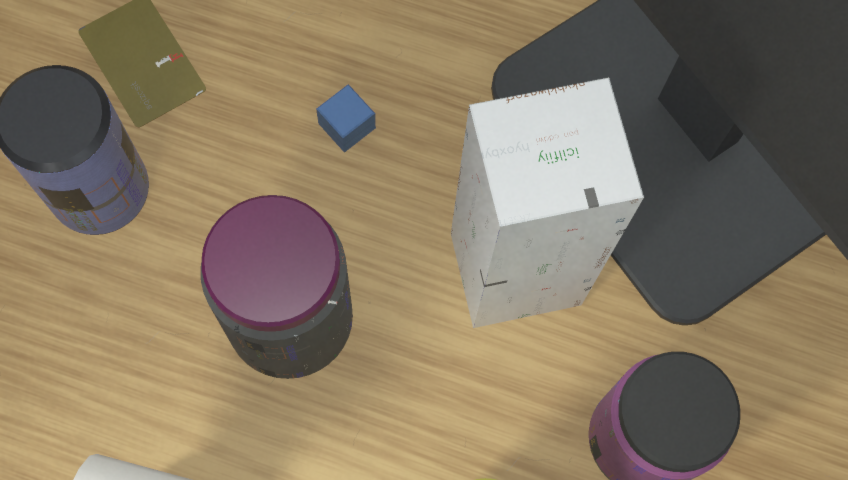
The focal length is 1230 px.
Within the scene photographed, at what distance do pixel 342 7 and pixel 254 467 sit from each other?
1.050 feet

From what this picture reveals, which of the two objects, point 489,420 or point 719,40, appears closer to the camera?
point 719,40

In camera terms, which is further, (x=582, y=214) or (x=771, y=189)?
(x=771, y=189)

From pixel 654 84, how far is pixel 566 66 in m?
0.060

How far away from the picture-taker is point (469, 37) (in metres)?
0.846

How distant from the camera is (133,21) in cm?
84.3

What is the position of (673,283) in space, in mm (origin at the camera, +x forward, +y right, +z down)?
(786, 160, 28)

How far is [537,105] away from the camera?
1.981ft

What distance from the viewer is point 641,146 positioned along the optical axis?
0.814m

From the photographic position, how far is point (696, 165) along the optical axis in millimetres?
810

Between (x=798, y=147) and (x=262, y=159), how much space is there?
1.126 ft

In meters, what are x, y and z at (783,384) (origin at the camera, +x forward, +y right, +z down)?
(0.777, 0.228, 0.092)

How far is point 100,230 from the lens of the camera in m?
0.785

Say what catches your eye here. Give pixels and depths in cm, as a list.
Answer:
- block (346,118): 79.6 cm
- can (72,149): 68.4 cm

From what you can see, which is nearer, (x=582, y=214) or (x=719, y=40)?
(x=582, y=214)

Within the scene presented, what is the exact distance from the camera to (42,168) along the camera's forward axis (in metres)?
0.683

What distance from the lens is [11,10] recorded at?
0.844m

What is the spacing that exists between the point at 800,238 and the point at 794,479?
0.507ft
